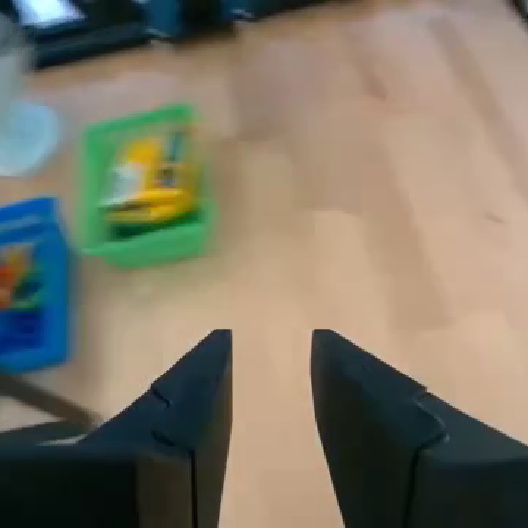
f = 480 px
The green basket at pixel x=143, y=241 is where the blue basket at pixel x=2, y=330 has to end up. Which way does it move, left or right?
Right.
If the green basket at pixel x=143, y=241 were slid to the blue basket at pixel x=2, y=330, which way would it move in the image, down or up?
Down.
